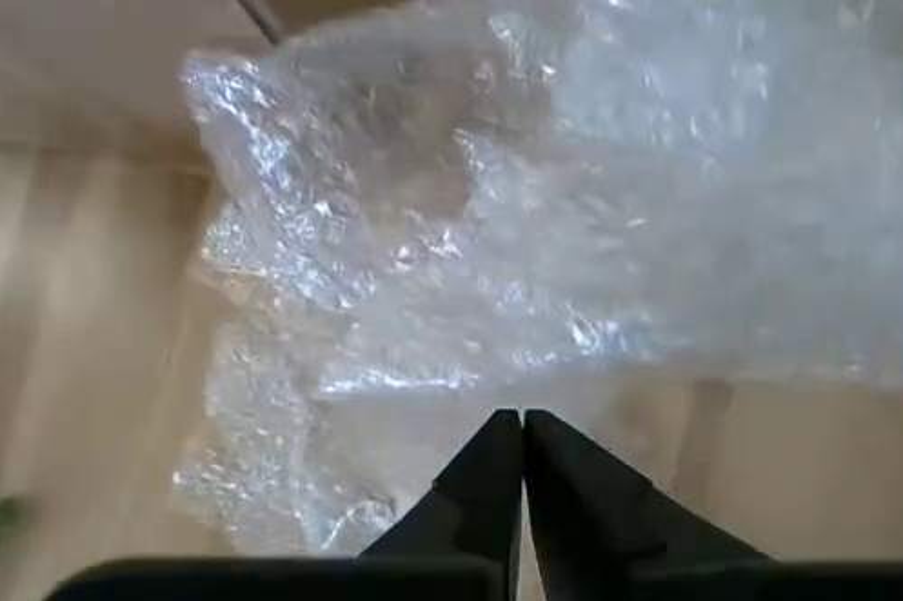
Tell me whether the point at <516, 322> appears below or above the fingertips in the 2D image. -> above
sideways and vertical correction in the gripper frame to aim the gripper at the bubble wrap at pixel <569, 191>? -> 3.1 cm right; 2.8 cm up
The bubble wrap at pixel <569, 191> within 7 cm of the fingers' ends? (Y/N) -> N
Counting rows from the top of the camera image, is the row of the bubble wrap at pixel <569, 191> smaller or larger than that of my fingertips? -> smaller
